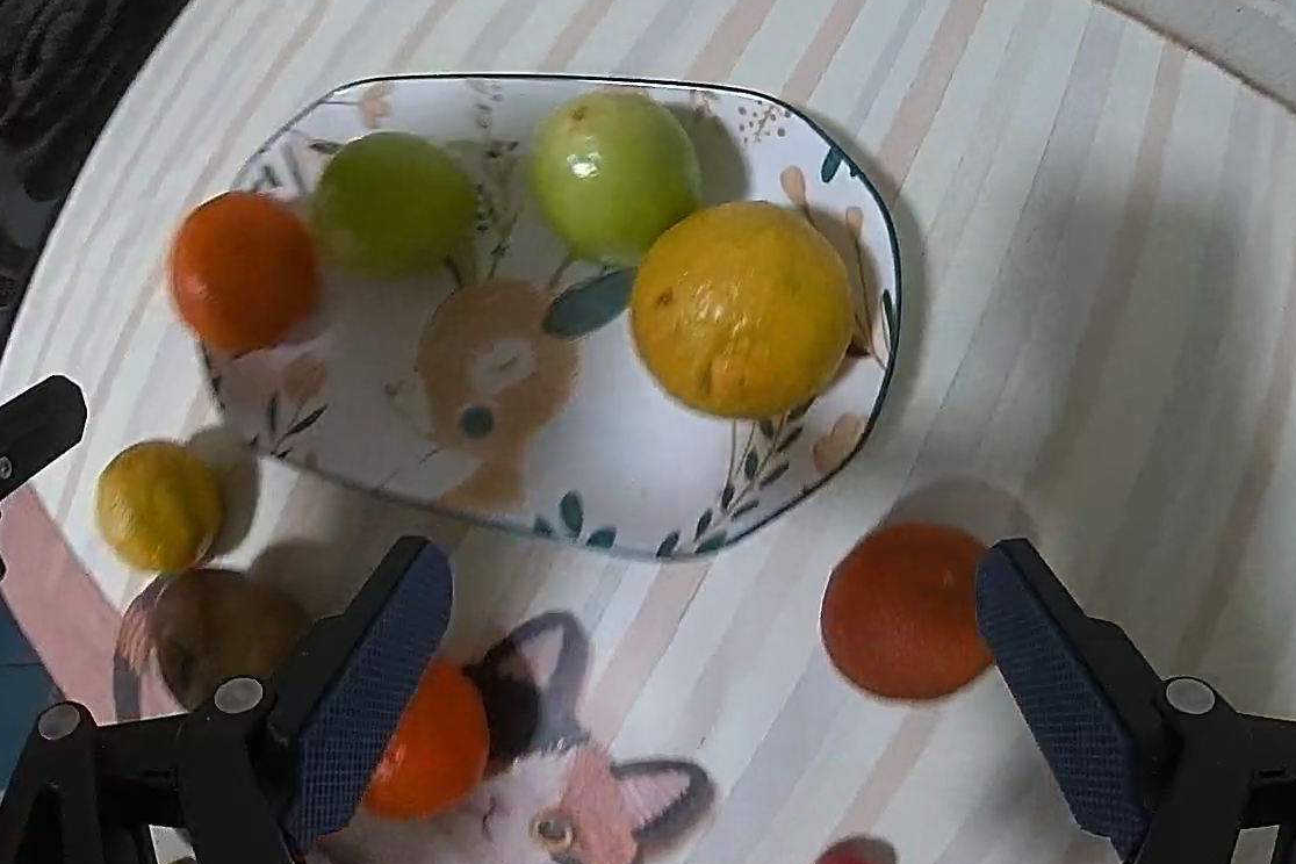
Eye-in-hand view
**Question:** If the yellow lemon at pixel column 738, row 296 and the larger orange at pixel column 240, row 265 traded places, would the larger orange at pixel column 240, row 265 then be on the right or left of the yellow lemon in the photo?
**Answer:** right

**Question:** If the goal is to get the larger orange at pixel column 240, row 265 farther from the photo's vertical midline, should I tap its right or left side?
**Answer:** right

